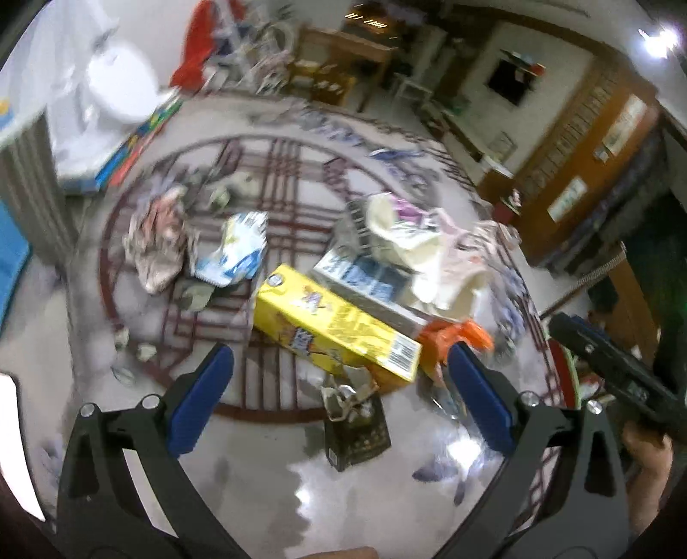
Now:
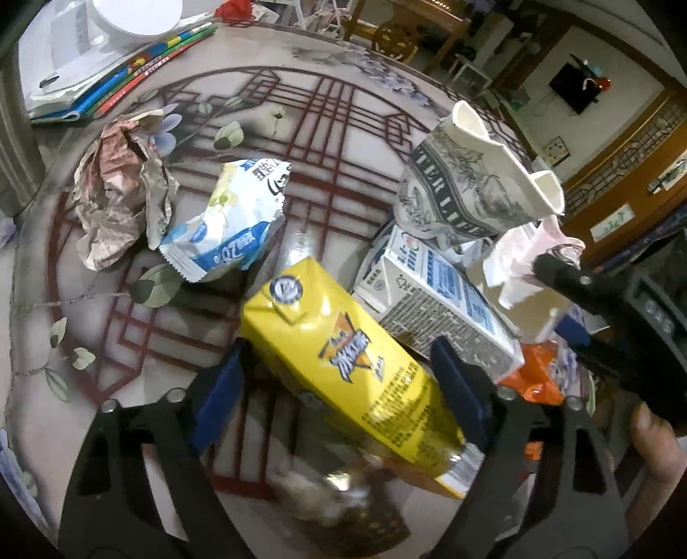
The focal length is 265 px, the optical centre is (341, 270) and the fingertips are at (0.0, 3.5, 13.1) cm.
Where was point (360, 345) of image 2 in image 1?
[318, 298]
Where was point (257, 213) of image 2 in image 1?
[253, 245]
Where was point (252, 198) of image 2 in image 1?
[248, 236]
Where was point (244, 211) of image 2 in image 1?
[245, 245]
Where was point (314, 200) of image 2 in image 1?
[283, 234]
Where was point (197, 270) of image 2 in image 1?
[224, 280]
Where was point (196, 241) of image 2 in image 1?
[222, 264]
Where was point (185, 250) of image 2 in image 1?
[216, 270]
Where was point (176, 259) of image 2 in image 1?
[209, 277]
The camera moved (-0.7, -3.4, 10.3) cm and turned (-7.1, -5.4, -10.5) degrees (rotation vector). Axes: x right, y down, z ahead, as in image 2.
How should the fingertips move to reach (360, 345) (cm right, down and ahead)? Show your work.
In image 1: (318, 298)
Lens distortion: small
With the camera's turn undone = (318, 298) rotated by (7.1, 5.4, 10.5) degrees = (341, 263)
Parallax in y = 263 - 345 = -82 px
Pixels from centre = 263 - 270 = -7 px
Depth = (focal length * move down - pixels from centre * move ahead) / parallax = (265 * (-3.4) - (-7) * 10.3) / (-82) = (-901 - (-72.1)) / (-82) = -828.9 / (-82) = 10.1 cm
Right of the camera = (x - centre x) * depth / focal length = (360 - 341) * 10.1 / 265 = 0.7 cm
Down from the camera = (y - centre y) * depth / focal length = (345 - 270) * 10.1 / 265 = 2.9 cm
From the fingertips = (right, down, depth) - fingertips = (0.7, 2.9, 10.1) - (0.0, 3.5, 13.1) = (0.7, -0.6, -3.0) cm
Between the fingers? maybe
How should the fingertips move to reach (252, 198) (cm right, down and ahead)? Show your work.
In image 1: (248, 236)
Lens distortion: small
With the camera's turn undone = (248, 236) rotated by (7.1, 5.4, 10.5) degrees = (284, 189)
Parallax in x = 284 - 252 = 32 px
Pixels from centre = 284 - 341 = -57 px
Depth = (focal length * move right - pixels from centre * move ahead) / parallax = (265 * (-0.7) - (-57) * 10.3) / 32 = (-185.5 - (-587.1)) / 32 = 401.6 / 32 = 12.6 cm
Right of the camera ~ -4.5 cm
Down from the camera ~ -3.6 cm
From the fingertips = (right, down, depth) - fingertips = (-4.5, -3.6, 12.6) - (0.0, 3.5, 13.1) = (-4.5, -7.1, -0.5) cm
Between the fingers? no
